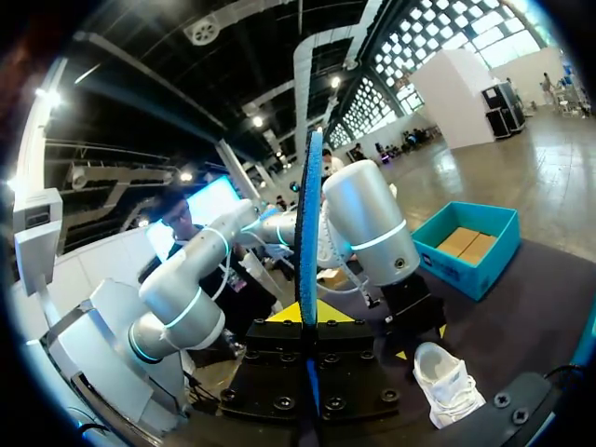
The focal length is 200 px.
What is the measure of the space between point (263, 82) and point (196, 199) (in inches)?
210.94

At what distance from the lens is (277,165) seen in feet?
25.62

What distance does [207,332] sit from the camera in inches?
12.24

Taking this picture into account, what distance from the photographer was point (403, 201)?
151.05 inches

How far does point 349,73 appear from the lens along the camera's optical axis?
5.82 meters

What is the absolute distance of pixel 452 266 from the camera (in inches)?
18.72

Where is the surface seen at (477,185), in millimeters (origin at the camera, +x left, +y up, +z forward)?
(-2802, 730, 2369)

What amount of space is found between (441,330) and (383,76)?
8.53 meters

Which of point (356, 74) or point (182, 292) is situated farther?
point (356, 74)

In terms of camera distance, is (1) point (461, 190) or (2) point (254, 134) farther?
(2) point (254, 134)

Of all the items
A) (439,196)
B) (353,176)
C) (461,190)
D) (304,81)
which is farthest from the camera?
(304,81)

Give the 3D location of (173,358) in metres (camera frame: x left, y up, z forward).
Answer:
(0.420, -0.397, 0.387)

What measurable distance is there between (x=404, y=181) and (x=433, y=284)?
5.04 meters

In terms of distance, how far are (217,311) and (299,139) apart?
831.9 centimetres

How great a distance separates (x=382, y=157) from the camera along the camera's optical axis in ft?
24.24

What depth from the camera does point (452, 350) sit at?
1.096ft

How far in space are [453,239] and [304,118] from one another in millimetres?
7963

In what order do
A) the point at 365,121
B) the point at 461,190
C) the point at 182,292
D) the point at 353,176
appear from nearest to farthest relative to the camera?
the point at 353,176 → the point at 182,292 → the point at 461,190 → the point at 365,121

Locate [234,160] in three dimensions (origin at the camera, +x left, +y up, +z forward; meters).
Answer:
(2.799, 2.484, 6.444)

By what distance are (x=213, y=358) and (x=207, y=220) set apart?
2.10 m

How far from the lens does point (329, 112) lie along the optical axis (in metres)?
7.52

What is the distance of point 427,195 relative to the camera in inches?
132.05

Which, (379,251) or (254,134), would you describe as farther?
(254,134)
